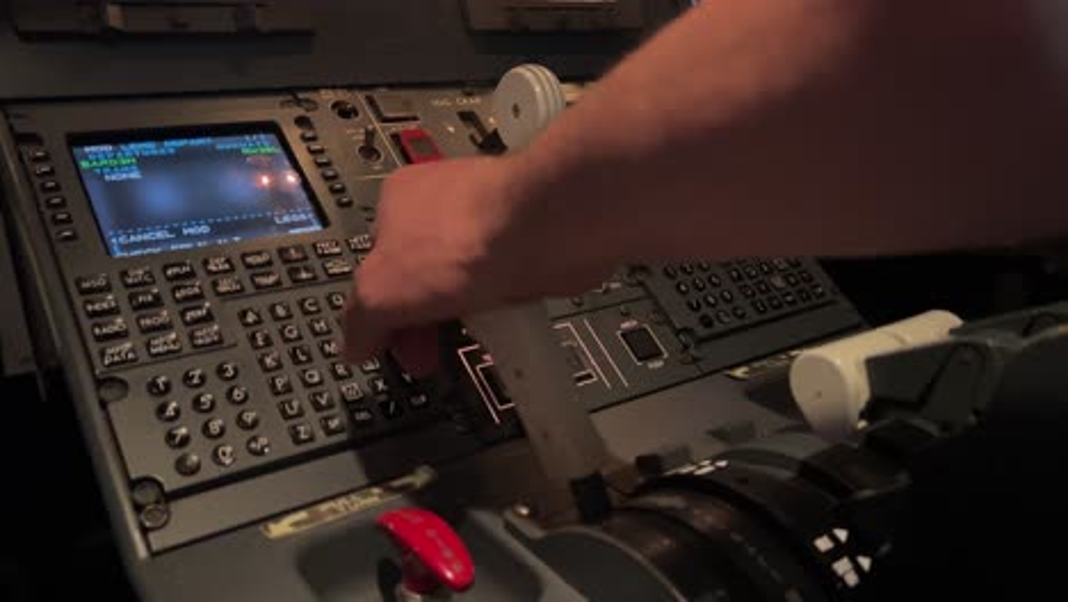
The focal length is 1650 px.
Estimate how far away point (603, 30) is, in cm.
90.5
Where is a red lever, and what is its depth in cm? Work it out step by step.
Position in the image: (430, 550)
Edges: (391, 511), (466, 589)
Size in pixels = sqrt((466 - 391)^2 + (589 - 511)^2) = 108 px
Physical size ≈ 3.9 cm
Distance = focal length * physical size / size in pixels = 1650 * 3.9 / 108 = 59.6 cm
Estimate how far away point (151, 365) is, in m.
0.652
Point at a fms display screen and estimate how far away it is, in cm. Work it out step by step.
Position in the image: (192, 190)
Edges: (85, 188), (306, 192)
Size in pixels = sqrt((306 - 85)^2 + (192 - 188)^2) = 221 px
Physical size ≈ 9.6 cm
Distance = focal length * physical size / size in pixels = 1650 * 9.6 / 221 = 71.7 cm
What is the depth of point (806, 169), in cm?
54.1
